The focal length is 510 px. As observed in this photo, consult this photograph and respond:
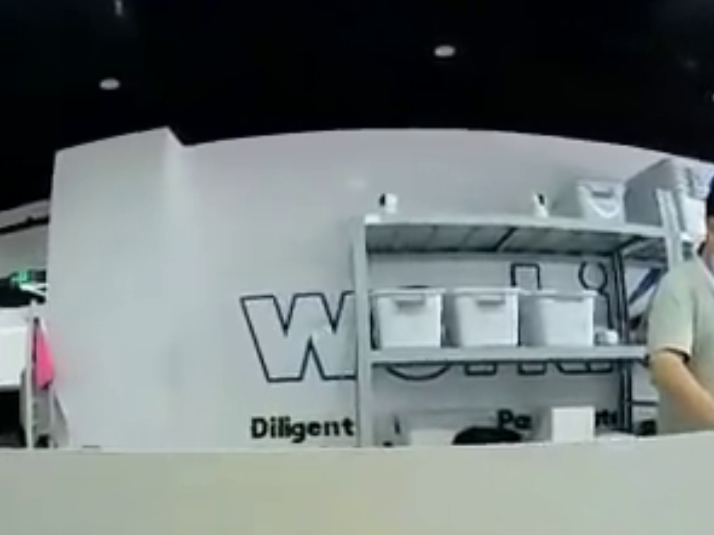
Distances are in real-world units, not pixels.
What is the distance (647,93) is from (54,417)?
3.88 m

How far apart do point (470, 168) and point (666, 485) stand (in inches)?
114.05

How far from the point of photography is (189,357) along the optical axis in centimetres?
254.8

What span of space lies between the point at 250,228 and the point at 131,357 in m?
0.93

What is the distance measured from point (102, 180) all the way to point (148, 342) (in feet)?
3.23

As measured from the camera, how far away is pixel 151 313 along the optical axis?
7.937 ft

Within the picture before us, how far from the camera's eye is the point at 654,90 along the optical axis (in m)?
2.68

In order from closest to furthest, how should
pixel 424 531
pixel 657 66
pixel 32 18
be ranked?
pixel 424 531
pixel 32 18
pixel 657 66

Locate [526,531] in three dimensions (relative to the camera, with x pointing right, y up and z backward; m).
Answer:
(0.044, -0.062, -0.110)

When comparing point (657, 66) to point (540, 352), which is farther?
point (657, 66)

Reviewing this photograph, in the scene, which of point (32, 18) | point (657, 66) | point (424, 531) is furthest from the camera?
point (657, 66)

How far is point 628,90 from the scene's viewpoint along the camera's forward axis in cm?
271.4

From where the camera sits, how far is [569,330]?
214.2 centimetres

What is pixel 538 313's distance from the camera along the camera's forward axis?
213.6 centimetres

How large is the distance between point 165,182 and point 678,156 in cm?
339.6

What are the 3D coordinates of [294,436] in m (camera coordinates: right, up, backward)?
(-0.312, -0.853, -2.471)

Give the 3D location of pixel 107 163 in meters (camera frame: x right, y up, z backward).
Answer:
(-1.356, 0.655, -2.624)

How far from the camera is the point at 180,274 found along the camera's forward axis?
2.58m

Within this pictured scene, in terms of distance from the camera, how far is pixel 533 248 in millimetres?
2645

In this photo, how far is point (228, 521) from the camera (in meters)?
0.11

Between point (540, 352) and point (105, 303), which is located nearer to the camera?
point (540, 352)

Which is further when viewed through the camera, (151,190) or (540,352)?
(151,190)

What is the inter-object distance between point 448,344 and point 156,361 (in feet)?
4.61
